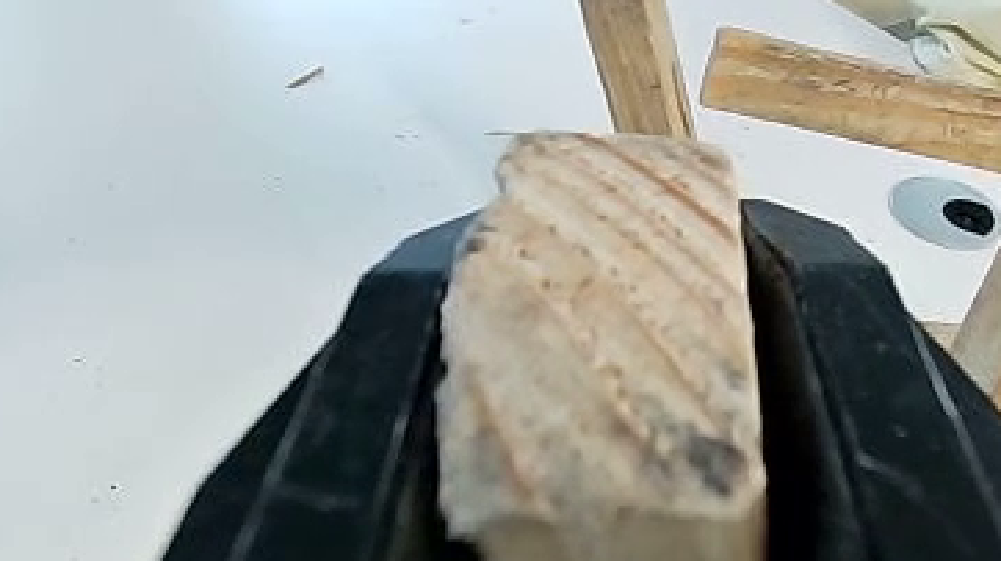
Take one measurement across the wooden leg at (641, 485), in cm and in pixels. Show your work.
Physical size ≈ 2.3 cm
Opposite edges: (441, 495), (764, 479)
Size in pixels = √((764 - 441)² + (495 - 479)²) = 323 px
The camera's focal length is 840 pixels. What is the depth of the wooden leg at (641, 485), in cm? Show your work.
Distance from the camera = focal length × physical size / size in pixels = 840 × 2.3 / 323 = 6.0 cm
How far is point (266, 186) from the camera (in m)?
0.419
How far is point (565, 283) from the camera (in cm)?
7.0
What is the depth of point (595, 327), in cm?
6.7
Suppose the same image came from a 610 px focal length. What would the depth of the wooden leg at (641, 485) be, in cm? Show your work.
Distance from the camera = focal length × physical size / size in pixels = 610 × 2.3 / 323 = 4.3 cm
